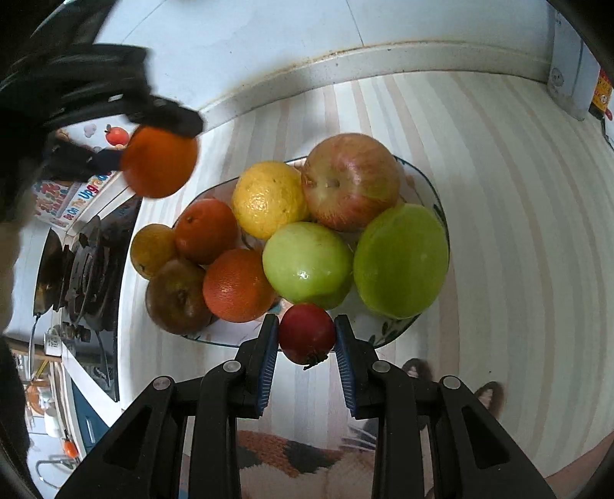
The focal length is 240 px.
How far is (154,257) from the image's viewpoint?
18.3 cm

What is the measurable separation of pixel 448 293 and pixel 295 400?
142 millimetres

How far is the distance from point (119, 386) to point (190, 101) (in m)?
0.478

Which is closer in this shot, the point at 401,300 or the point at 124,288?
the point at 401,300

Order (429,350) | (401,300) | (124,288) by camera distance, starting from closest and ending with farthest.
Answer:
1. (401,300)
2. (429,350)
3. (124,288)

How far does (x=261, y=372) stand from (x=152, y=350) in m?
0.263

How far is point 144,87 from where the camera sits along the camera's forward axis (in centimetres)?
7.2

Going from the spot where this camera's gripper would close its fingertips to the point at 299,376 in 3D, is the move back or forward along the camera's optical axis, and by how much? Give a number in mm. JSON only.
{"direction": "forward", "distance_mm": 43}

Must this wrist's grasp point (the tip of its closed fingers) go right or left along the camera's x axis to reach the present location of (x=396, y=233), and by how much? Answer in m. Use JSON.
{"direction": "right", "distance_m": 0.042}

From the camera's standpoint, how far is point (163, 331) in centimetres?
24.5

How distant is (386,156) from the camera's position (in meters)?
0.122

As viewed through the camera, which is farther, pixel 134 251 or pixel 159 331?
pixel 159 331

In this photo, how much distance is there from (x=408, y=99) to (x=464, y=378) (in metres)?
0.277

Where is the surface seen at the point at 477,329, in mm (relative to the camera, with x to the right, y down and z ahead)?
(123, 48, 131)

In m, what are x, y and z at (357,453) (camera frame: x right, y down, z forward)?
(0.040, 0.148, 0.135)

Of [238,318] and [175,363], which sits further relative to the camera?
[175,363]

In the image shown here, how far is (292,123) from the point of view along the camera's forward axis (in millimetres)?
255

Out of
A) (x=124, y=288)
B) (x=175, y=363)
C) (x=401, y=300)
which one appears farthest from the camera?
(x=124, y=288)

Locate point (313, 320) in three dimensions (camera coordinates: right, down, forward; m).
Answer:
(0.004, 0.028, 0.110)

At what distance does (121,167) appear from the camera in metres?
0.104

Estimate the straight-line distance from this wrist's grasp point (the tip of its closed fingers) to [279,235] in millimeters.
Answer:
56

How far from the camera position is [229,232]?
19.7 centimetres

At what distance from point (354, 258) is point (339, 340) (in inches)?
1.79

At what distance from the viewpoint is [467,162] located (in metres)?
0.163

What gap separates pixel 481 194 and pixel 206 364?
299 millimetres

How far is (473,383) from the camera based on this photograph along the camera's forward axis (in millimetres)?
120

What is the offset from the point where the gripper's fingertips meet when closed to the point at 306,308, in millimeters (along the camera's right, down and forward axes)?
(-1, -13, -13)
